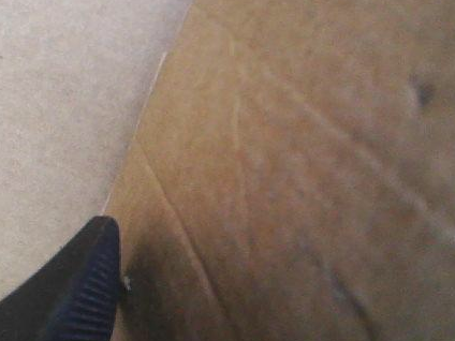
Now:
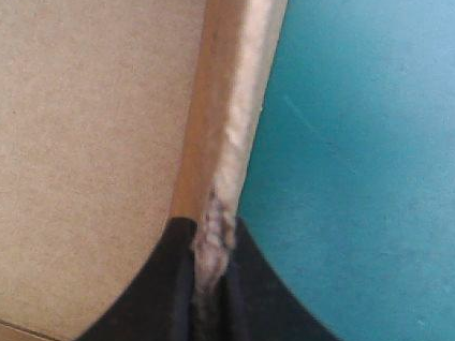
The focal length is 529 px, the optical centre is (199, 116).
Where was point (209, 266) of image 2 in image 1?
moved
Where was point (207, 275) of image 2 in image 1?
moved
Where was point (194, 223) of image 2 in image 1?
on the gripper
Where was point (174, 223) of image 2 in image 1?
on the gripper
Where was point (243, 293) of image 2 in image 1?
on the gripper
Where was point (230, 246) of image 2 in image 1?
on the gripper
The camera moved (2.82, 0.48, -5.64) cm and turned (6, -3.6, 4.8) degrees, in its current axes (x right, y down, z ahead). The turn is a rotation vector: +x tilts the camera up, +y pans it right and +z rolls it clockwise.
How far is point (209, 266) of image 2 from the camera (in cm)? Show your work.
In image 1: it moved, so can't triangulate
Depth ≈ 9.8 cm
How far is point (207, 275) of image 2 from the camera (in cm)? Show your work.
In image 1: it moved, so can't triangulate
Depth ≈ 9.8 cm
